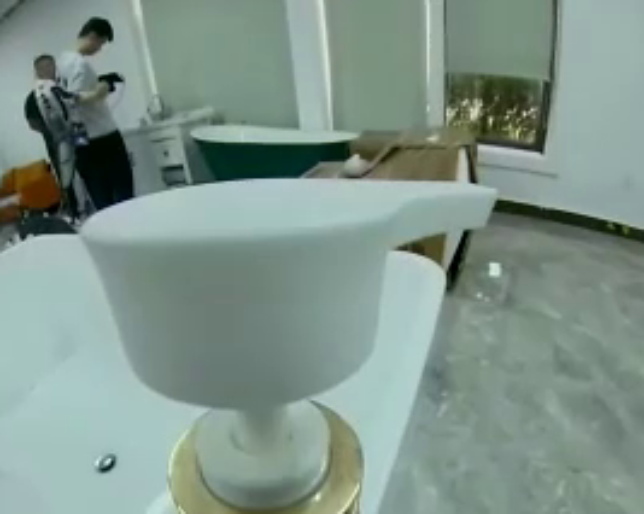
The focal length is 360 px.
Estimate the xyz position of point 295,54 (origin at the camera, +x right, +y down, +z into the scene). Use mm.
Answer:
(-172, -1543, 2775)

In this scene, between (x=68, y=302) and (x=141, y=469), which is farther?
(x=68, y=302)

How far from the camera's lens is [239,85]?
308.4 centimetres

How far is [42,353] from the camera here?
1.029 metres

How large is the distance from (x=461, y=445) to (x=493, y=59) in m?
2.529

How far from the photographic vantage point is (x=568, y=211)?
97.11 inches

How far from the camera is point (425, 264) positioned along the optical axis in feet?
2.199

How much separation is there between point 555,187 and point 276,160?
190.7 centimetres

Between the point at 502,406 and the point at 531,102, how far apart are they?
2261 mm

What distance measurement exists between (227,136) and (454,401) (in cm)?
232.9

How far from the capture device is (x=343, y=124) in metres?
2.952

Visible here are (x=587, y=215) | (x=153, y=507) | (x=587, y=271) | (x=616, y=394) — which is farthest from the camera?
(x=587, y=215)

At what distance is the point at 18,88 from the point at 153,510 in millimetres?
5282

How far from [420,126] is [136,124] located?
8.600 feet

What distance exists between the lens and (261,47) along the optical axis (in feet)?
9.465

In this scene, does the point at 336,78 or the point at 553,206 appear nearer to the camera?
the point at 553,206

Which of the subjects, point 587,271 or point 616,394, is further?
point 587,271

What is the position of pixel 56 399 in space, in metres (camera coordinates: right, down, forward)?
(-0.851, 0.405, 0.923)

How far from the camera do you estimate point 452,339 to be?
4.346 feet

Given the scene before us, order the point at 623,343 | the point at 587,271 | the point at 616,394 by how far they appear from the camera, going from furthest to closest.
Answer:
the point at 587,271, the point at 623,343, the point at 616,394

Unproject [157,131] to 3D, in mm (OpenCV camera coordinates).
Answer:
(-1281, -1069, 2869)

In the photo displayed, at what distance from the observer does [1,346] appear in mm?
918

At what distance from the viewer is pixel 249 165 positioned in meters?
2.513
